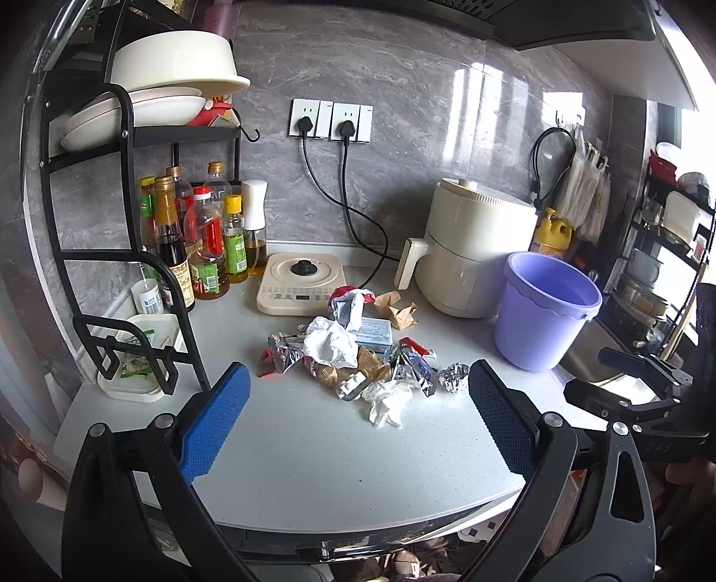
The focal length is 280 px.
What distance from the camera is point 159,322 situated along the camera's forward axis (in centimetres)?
38.1

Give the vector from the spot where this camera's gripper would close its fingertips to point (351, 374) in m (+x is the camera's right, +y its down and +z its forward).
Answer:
(-0.008, 0.084, 0.234)

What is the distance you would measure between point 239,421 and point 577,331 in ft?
1.704

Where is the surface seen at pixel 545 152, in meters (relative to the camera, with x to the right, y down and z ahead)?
(0.547, -0.390, 0.593)

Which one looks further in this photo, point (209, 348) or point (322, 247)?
point (322, 247)

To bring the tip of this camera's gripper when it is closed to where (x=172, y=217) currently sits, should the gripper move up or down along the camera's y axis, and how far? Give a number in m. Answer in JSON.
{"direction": "up", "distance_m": 0.149}

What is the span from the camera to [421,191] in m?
0.632

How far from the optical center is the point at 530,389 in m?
0.380

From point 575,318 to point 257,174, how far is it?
2.209 ft

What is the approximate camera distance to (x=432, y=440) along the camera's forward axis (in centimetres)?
30.1

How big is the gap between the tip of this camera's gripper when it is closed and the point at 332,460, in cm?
21.3

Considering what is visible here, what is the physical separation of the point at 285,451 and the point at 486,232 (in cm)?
45.7

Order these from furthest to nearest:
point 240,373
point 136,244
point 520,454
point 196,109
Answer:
point 196,109 → point 136,244 → point 240,373 → point 520,454

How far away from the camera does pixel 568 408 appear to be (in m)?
0.337

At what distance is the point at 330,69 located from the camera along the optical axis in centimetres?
45.5

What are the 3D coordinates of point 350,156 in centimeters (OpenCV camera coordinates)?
(-1.5, -29.1, 56.9)

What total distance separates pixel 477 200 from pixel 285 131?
1.375 feet

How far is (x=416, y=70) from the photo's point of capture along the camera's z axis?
0.473m

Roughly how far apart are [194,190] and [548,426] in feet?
1.750

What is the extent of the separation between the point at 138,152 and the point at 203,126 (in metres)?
0.199

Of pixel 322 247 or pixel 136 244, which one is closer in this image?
pixel 136 244

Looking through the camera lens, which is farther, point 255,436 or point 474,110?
point 474,110

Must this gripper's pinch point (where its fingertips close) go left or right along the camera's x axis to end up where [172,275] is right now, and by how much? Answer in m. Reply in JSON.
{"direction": "left", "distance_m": 0.180}

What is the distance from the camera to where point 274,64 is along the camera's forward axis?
429 mm

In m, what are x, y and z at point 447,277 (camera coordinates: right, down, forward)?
(0.175, -0.018, 0.513)

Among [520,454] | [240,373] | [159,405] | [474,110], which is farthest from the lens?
[474,110]

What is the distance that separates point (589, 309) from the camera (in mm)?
304
